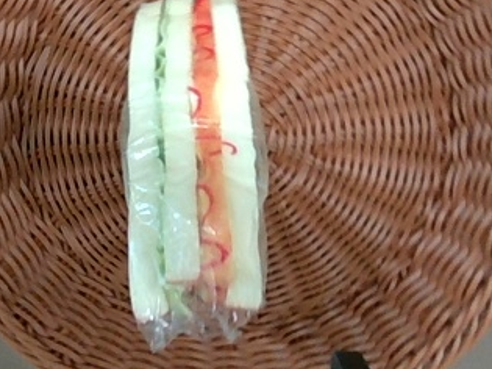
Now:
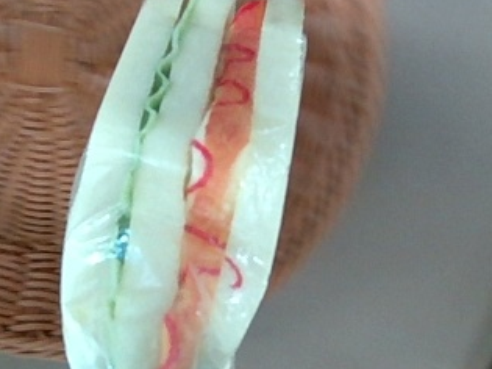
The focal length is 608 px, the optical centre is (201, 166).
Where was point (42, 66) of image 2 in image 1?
hidden
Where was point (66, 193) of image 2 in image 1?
hidden
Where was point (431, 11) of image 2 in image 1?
out of view
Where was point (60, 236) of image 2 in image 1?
hidden
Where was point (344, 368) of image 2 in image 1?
out of view
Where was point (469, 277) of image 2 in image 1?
out of view
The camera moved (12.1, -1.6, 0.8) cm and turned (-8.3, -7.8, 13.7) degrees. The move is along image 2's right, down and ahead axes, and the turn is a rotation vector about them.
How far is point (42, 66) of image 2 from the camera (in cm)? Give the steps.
In image 1: hidden, so can't triangulate
Depth ~ 29.7 cm
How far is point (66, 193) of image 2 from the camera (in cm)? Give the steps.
In image 1: hidden, so can't triangulate
Depth ~ 32.0 cm
